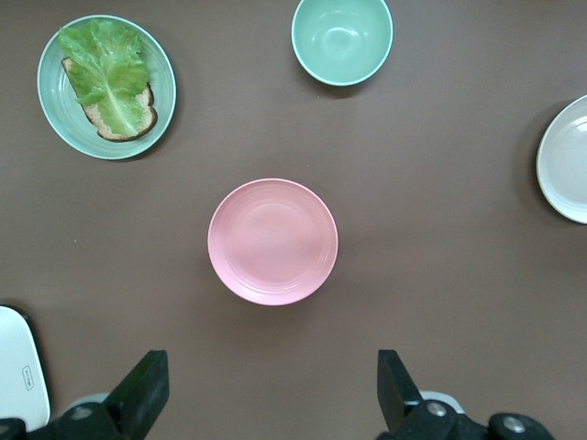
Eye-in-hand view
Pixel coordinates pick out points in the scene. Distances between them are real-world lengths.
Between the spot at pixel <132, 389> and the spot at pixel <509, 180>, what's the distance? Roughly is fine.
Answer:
About 59 centimeters apart.
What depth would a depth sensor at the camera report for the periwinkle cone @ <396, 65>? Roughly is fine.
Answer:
I can't tell, because I don't see any periwinkle cone.
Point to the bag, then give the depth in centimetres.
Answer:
I can't see the bag here.
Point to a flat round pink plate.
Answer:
<272, 240>
